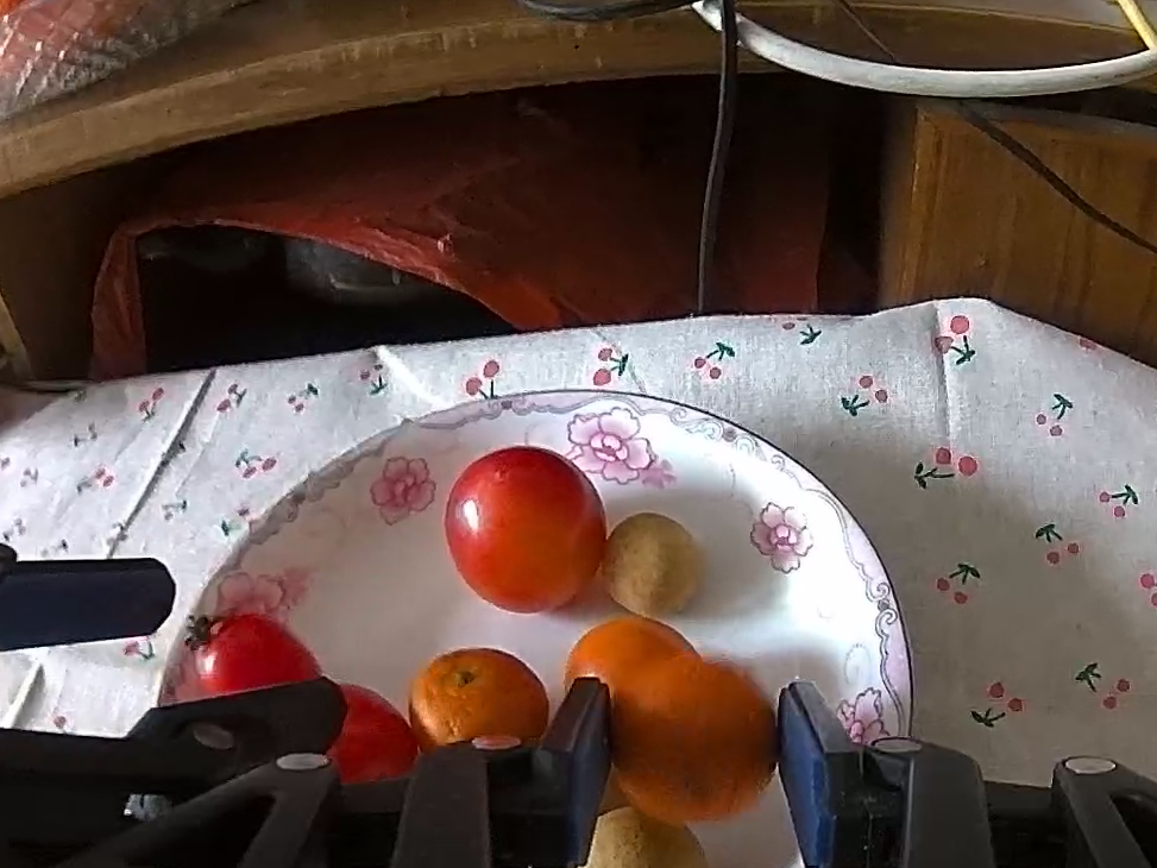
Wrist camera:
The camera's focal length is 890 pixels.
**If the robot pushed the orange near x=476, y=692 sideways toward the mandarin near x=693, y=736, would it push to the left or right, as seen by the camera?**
right

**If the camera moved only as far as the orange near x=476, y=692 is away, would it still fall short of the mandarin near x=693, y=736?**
no

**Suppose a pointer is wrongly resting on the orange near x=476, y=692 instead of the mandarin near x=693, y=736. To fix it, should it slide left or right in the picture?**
right

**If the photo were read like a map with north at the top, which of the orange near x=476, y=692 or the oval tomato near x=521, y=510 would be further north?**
the oval tomato

